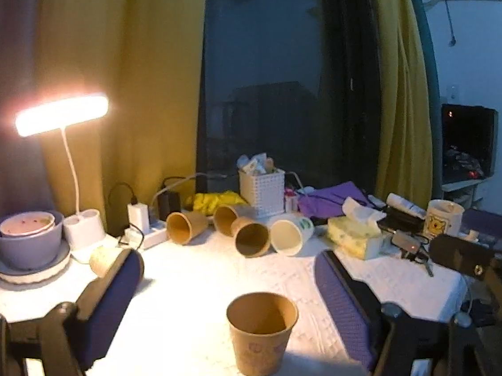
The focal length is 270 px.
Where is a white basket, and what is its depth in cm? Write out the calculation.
Location: (262, 191)
Edges: (241, 194), (284, 192)
Size in the image = sqrt((284 - 241)^2 + (194 - 192)^2) = 43 px
Physical size: about 11.6 cm
Distance = focal length * physical size / size in the image = 270 * 11.6 / 43 = 72.8 cm
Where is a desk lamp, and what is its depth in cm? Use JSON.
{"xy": [85, 232], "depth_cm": 51.0}
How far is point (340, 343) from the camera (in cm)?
28.2
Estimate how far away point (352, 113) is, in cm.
114.2
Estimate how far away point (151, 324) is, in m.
0.332
